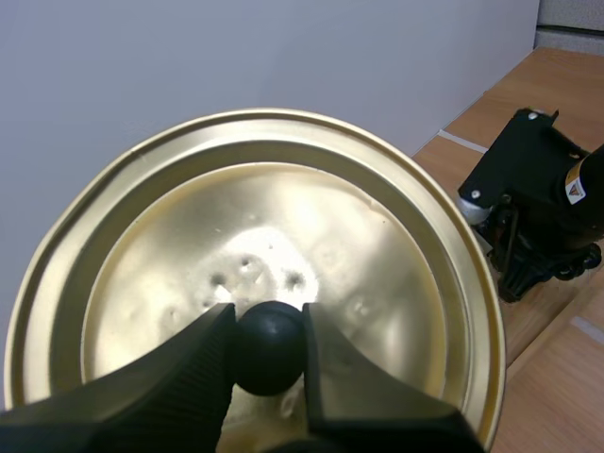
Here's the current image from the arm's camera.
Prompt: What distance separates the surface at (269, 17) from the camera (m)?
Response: 0.350 m

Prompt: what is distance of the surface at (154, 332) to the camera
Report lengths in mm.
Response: 137 mm

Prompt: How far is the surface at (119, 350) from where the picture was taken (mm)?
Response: 135 mm

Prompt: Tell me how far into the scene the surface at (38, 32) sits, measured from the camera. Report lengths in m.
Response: 0.255 m

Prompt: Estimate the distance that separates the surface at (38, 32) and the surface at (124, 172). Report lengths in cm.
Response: 19.9 cm

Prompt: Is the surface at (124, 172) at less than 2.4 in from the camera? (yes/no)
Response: no

